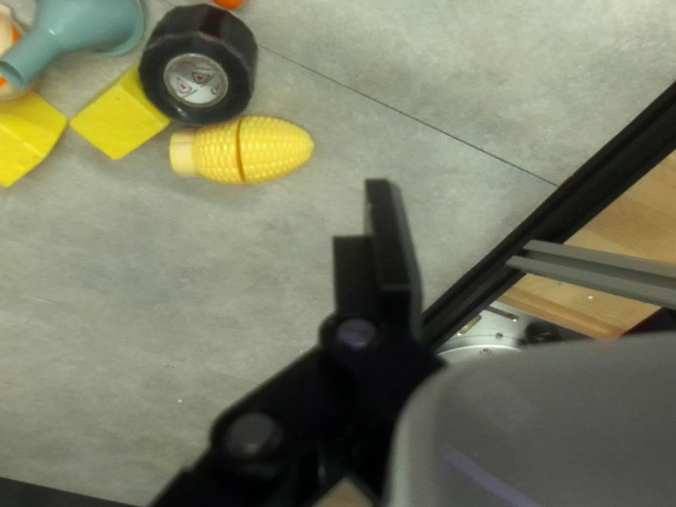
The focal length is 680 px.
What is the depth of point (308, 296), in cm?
50.8
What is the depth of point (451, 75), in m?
0.368
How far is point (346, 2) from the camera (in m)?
0.341
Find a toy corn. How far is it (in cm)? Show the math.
Pixel: (246, 152)
Edges: (169, 149), (313, 149)
Size in the image = 313 − 169 = 144 px
True size ≈ 8.0 cm
Distance from the camera = focal length × true size / size in the image = 680 × 8.0 / 144 = 37.8 cm
